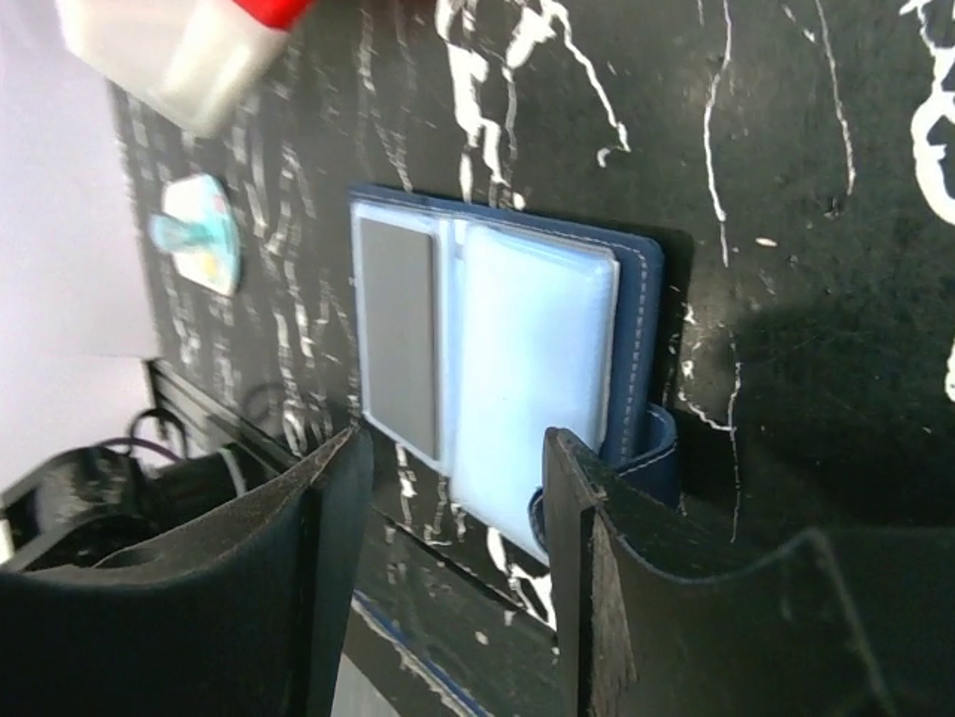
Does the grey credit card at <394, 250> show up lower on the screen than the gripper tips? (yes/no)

No

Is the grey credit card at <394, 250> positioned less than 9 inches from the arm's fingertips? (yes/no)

Yes

